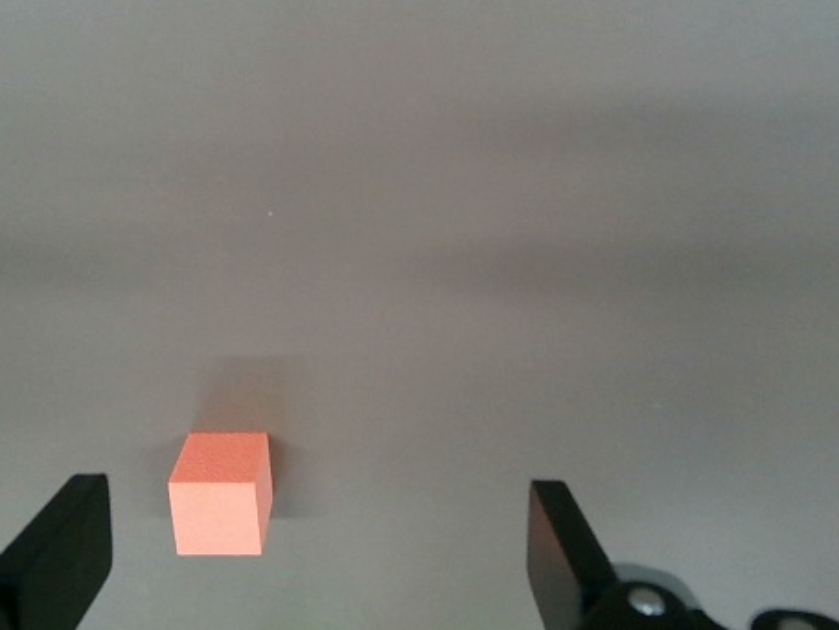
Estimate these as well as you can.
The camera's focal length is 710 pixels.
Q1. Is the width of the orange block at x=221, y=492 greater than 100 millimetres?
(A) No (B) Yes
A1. A

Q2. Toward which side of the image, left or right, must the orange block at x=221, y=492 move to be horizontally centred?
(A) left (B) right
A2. B

